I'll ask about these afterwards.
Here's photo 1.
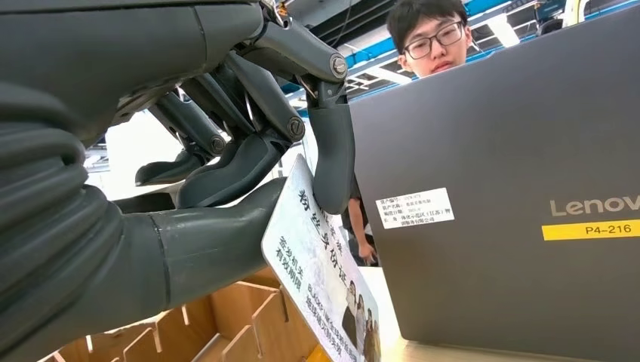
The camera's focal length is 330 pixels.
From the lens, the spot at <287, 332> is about 21.3 centimetres away.
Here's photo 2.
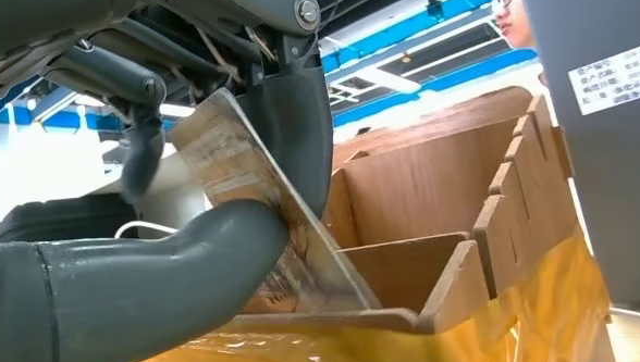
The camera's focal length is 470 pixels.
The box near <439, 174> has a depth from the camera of 22.7 centimetres.
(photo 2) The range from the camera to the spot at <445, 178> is 22.6 centimetres.
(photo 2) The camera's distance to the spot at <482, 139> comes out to 21.7 centimetres.
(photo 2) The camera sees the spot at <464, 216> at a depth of 22.3 centimetres.
